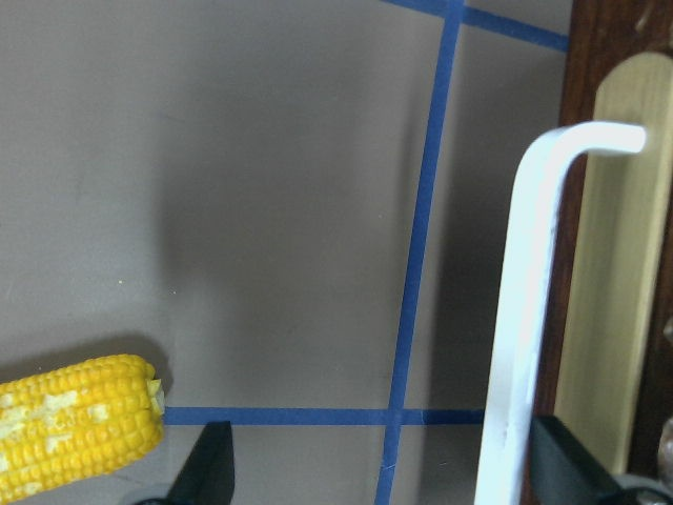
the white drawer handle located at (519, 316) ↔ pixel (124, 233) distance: 19.2 centimeters
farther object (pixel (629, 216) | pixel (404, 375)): Pixel (404, 375)
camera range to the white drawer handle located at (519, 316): 13.6 centimeters
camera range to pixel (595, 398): 14.8 centimeters
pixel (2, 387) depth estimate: 21.2 centimeters
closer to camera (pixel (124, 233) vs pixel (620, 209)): Pixel (620, 209)
